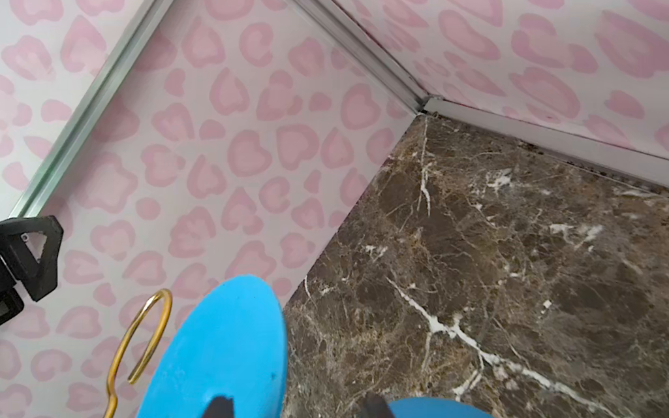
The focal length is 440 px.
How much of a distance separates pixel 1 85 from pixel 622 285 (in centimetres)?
70.5

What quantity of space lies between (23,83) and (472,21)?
55.3 centimetres

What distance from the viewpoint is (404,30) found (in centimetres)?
53.4

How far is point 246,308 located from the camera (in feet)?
0.425

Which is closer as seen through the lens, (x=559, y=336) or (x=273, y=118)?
(x=559, y=336)

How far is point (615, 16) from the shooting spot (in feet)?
0.939

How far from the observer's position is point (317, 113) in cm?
69.3

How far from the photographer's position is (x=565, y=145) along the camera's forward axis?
1.540 feet

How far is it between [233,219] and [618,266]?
20.15 inches

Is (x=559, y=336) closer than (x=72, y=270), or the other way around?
(x=559, y=336)

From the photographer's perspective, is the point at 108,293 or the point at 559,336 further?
the point at 108,293

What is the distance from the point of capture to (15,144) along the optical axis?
1.817ft

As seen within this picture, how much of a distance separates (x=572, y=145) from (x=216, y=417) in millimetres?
470

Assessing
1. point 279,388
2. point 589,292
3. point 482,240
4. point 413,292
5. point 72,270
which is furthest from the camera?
point 72,270

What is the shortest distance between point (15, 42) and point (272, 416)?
0.620m

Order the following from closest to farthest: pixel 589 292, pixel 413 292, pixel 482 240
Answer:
1. pixel 589 292
2. pixel 482 240
3. pixel 413 292

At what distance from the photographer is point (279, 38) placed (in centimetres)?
62.9

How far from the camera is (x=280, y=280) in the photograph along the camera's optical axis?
77.6 centimetres

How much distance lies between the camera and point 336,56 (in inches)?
26.38

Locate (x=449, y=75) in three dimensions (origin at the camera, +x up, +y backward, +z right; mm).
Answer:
(164, -573, 146)

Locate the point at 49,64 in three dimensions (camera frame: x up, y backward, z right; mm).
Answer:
(178, -535, -378)

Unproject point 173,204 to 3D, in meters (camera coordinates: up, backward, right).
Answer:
(0.007, -0.663, -0.252)

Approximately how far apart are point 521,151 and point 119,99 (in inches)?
20.46
